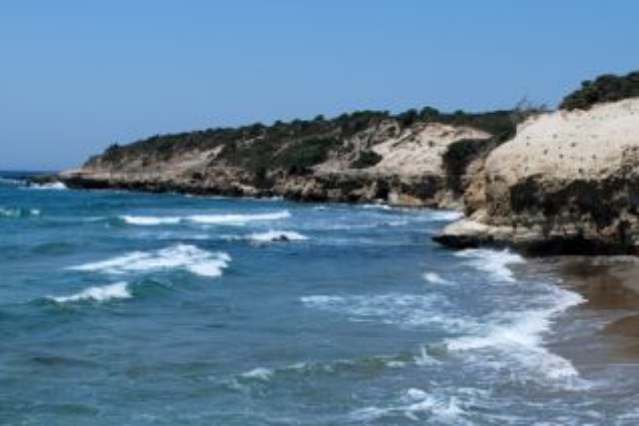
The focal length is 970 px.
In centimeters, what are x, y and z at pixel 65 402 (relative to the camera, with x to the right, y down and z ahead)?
(-382, 288, 1489)

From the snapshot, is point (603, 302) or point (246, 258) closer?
point (603, 302)

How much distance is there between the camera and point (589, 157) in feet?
111

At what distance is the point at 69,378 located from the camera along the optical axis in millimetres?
16591

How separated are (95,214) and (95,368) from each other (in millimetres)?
53328

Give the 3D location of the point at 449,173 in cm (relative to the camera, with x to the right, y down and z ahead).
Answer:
(1011, -303, 7504)

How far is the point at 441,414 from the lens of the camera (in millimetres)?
13723

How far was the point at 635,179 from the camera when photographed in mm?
31438

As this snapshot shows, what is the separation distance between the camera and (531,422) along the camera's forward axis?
43.1 feet

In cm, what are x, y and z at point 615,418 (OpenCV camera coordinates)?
(413, 287, 1311)

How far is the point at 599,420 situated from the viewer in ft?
42.8

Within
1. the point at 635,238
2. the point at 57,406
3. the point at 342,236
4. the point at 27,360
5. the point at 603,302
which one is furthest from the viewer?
the point at 342,236

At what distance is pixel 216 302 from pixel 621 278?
11.7 meters

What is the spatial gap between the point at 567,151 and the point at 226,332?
18.5 metres

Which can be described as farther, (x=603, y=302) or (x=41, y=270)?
(x=41, y=270)

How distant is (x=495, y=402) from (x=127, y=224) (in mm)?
46842

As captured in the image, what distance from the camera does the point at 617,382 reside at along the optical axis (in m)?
15.1

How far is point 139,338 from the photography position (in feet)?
66.8

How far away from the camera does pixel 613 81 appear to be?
55.7 m

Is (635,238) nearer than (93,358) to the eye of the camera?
No

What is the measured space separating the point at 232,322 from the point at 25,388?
7.17m

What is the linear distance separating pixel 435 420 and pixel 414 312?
999 centimetres

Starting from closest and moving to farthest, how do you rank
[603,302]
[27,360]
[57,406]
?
[57,406], [27,360], [603,302]
